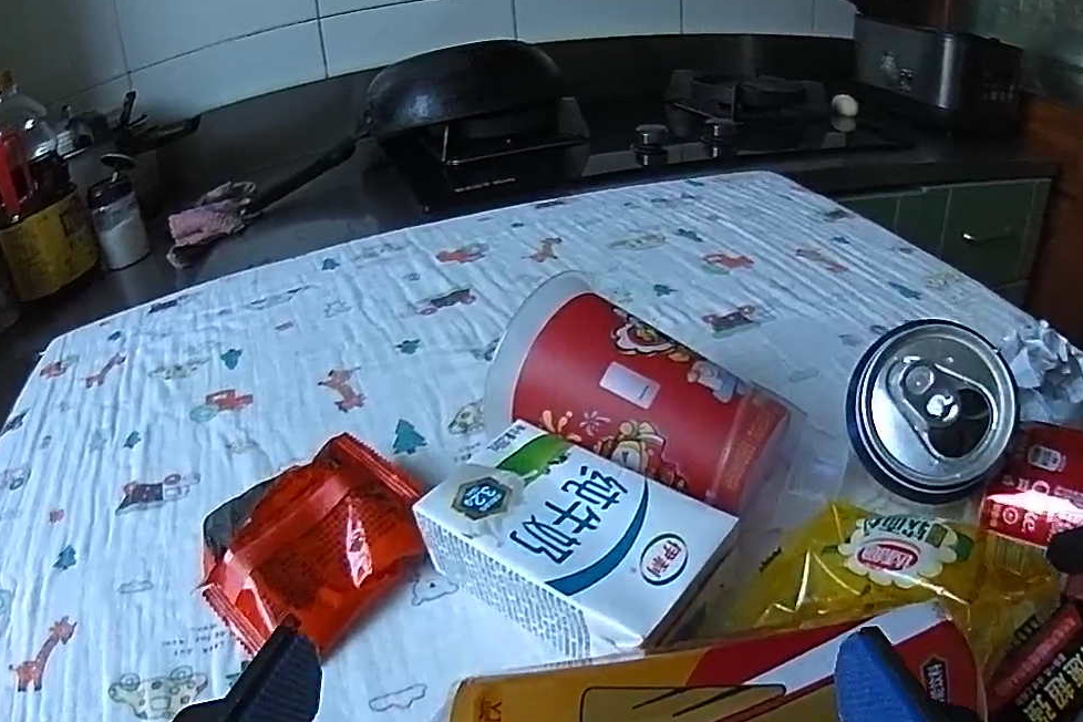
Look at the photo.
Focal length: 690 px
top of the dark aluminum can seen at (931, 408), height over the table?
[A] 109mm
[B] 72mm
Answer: [A]
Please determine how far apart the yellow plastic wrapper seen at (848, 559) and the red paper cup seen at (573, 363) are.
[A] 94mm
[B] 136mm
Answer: [B]
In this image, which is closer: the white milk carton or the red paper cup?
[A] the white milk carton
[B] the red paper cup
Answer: [A]
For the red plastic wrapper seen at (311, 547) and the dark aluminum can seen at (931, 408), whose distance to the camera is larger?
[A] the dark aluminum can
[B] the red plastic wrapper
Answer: [B]
